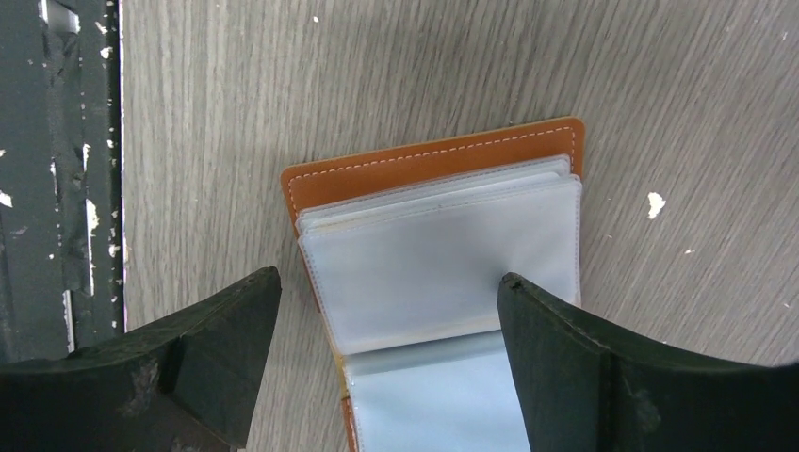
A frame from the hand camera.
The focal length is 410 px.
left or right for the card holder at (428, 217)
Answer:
Right.
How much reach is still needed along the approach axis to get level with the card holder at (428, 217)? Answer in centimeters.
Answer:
0.9 cm.
